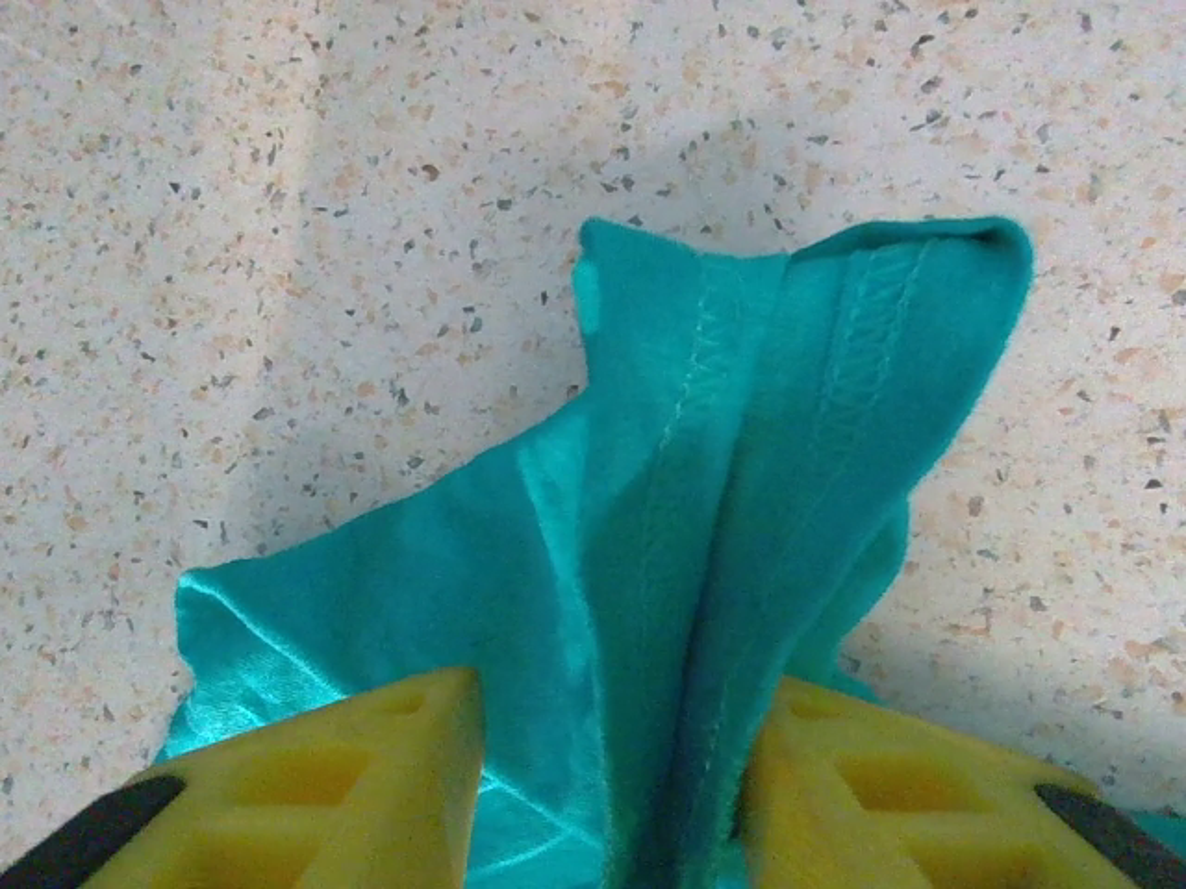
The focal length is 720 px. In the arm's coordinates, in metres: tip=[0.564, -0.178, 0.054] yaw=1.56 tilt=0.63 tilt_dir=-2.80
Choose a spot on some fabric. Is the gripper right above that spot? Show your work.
Fabric: pixel (681, 541)
Where the gripper would land: (653, 658)
Offset right in the image ≈ 0.011 m
Offset up in the image ≈ 0.022 m
Image right, in the arm's axes = (cos(yaw), sin(yaw)) = (cos(1.56), sin(1.56)) = (0.011, 1.000)
Image up, in the arm's axes = (-sin(yaw), cos(yaw)) = (-1.000, 0.011)
Move = offset right × image right + offset up × image up = 0.011 × (0.011, 1.000) + 0.022 × (-1.000, 0.011) = (-0.022, 0.011) m
New position = tip + move = (0.564, -0.178) + (-0.022, 0.011) = (0.542, -0.167) m
Distance to move = √((-0.022)² + 0.011²) = 0.025 m
Lined up (within 0.02 m)? 0.025 ≥ 0.02, so no
